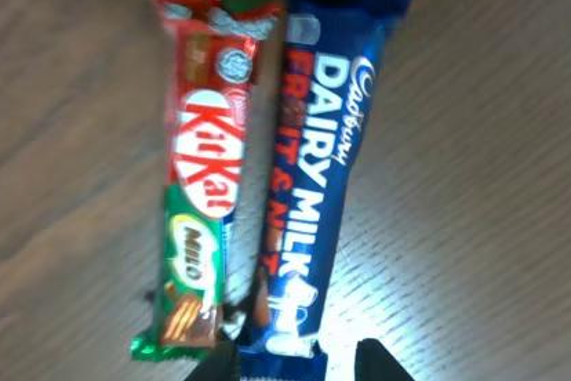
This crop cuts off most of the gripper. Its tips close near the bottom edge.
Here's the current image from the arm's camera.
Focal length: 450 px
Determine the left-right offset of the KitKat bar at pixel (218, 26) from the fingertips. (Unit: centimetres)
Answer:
Seen from the wrist camera, the KitKat bar at pixel (218, 26) is offset from the fingertips by 2.2 centimetres left.
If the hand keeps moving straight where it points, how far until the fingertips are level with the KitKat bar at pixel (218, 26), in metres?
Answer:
Only counting the approach direction, the KitKat bar at pixel (218, 26) is forward of the fingertip plane by 0.070 metres.
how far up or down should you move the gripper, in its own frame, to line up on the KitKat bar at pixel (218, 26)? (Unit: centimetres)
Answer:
For the arm to point straight at the KitKat bar at pixel (218, 26), its up/down shift in the gripper's frame is 6.6 centimetres up.
